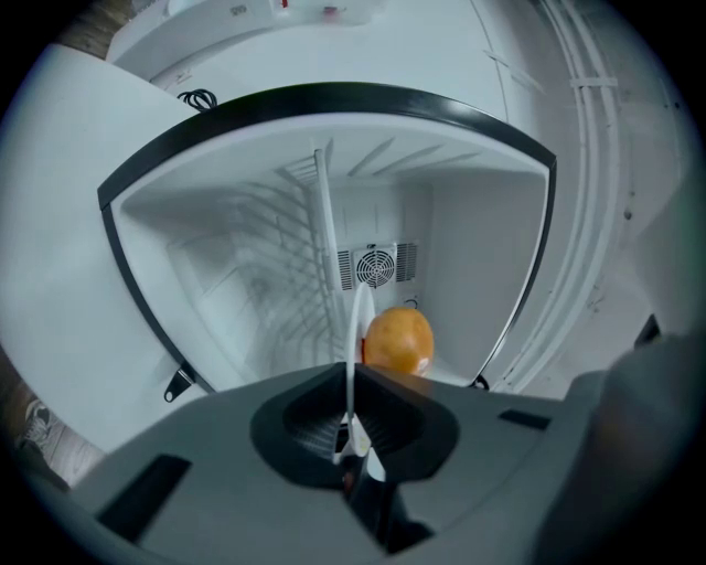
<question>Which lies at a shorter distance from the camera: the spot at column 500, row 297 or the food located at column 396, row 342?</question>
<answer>food located at column 396, row 342</answer>
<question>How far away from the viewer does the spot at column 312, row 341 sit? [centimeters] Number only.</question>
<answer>39.8</answer>
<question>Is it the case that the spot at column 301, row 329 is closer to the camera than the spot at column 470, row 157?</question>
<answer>no</answer>
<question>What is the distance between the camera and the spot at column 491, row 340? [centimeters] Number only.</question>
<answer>21.7</answer>
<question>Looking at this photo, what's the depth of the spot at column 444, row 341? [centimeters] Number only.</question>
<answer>33.7</answer>
